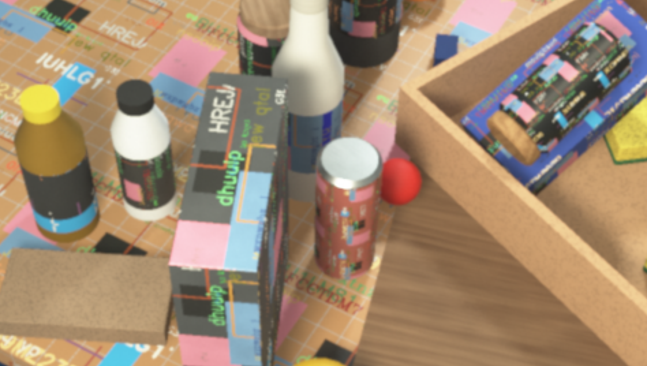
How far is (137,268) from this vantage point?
102.1 cm

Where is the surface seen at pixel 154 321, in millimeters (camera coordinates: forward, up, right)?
(988, -113, -137)

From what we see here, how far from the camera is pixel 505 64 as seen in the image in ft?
3.827

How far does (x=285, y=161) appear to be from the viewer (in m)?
0.939

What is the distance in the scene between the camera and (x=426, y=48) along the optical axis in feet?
4.032

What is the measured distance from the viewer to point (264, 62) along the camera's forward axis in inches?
42.95

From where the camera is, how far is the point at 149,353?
3.268ft

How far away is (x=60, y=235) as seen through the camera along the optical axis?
105.7 cm

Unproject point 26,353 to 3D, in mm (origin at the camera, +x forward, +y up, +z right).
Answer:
(994, -139, -242)

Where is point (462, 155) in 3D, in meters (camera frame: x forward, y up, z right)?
(1.056, 0.025, 0.122)

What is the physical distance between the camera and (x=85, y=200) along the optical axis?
1.038 metres

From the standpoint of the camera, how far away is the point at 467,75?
1133 millimetres
